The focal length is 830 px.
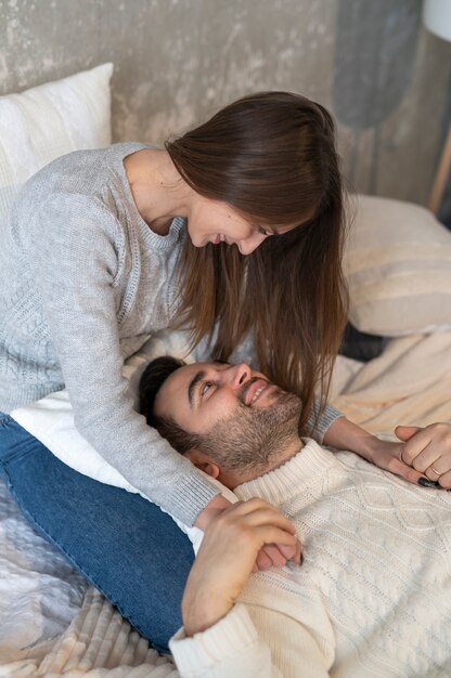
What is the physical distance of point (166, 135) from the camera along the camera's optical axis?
2082mm

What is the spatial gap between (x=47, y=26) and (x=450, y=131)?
155cm

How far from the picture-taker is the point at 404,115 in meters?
2.94

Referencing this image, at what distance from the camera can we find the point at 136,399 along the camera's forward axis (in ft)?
4.98

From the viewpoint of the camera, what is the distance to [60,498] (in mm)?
1404

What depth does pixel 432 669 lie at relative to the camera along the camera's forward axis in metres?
1.21

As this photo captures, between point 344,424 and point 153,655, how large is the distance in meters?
0.56

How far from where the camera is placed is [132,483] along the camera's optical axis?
130 centimetres

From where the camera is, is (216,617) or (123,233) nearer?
(216,617)

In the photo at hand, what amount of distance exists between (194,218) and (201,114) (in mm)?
950

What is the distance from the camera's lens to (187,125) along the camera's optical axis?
2.14m

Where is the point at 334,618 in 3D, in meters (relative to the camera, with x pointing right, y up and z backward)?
(0.16, -0.41, -1.21)

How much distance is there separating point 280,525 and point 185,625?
197mm

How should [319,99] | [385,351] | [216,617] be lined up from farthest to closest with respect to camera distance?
[319,99], [385,351], [216,617]

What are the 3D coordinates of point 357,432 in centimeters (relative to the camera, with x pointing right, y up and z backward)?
(24, -17, -155)

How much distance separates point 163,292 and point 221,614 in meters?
0.64

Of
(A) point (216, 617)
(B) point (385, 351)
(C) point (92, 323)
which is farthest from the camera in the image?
(B) point (385, 351)

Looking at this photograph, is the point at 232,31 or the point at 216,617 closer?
the point at 216,617

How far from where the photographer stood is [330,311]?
5.14ft

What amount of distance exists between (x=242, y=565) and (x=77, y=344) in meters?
0.41

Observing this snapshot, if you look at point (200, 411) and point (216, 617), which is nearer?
point (216, 617)

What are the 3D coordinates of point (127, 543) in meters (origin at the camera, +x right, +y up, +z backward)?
(-0.16, -0.33, -1.34)

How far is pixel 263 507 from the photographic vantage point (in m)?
1.20
